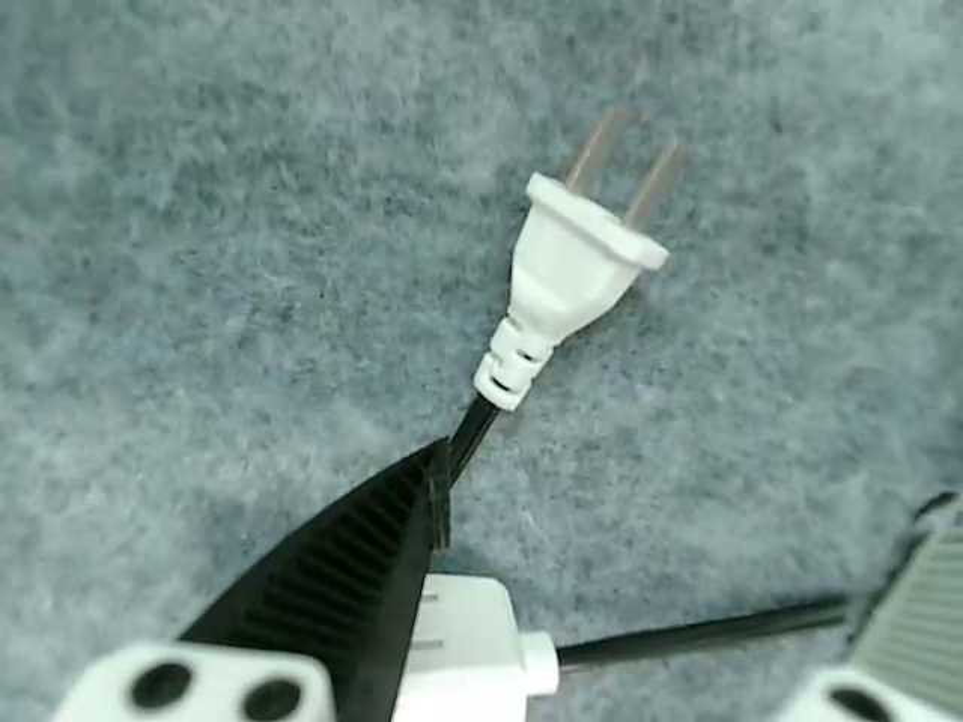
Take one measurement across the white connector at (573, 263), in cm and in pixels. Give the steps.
Actual size ≈ 2.0 cm
Edges: (528, 217), (614, 304)
Size in the image = √((614 - 528)² + (304 - 217)²) = 122 px
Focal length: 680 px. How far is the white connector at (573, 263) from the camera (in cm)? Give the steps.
Depth = focal length × actual size / size in the image = 680 × 2.0 / 122 = 11.1 cm
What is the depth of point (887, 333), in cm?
12.4
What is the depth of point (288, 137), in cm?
11.8
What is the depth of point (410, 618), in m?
0.105
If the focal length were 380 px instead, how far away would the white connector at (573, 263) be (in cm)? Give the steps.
Depth = focal length × actual size / size in the image = 380 × 2.0 / 122 = 6.2 cm
